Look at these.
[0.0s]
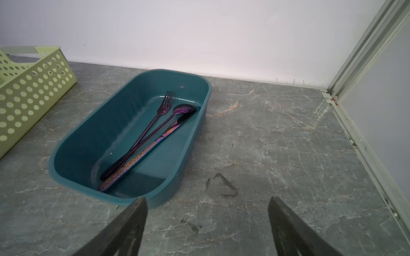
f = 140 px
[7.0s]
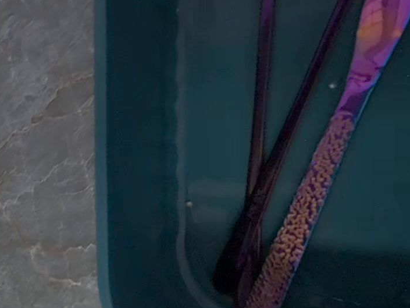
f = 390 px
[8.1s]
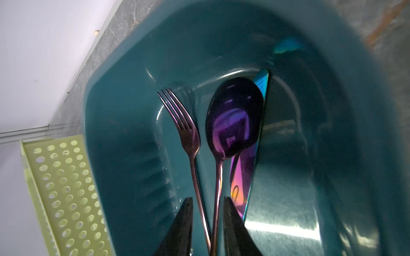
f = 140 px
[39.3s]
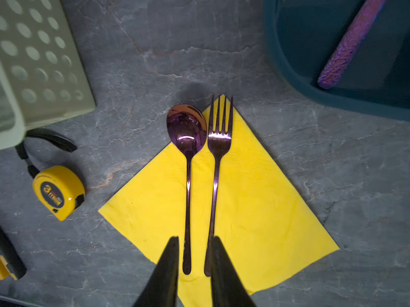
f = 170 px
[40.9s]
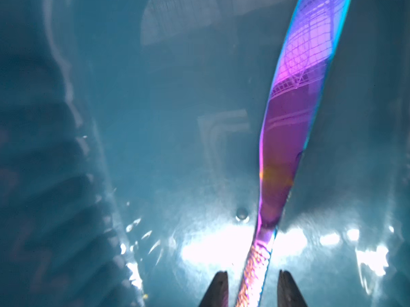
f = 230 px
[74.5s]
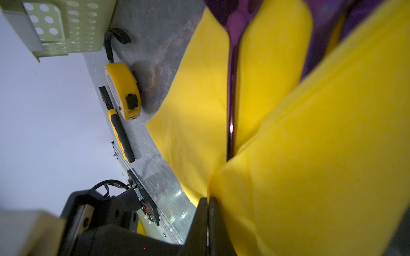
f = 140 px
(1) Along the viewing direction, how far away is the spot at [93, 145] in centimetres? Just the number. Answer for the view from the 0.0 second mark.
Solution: 22
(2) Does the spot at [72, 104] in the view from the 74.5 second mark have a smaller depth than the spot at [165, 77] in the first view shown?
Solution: no
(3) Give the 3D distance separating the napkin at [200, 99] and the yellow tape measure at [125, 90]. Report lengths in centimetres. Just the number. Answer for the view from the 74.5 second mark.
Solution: 11
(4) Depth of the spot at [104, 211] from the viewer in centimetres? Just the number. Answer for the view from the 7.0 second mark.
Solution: 15
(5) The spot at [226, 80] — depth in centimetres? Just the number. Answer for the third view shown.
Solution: 10
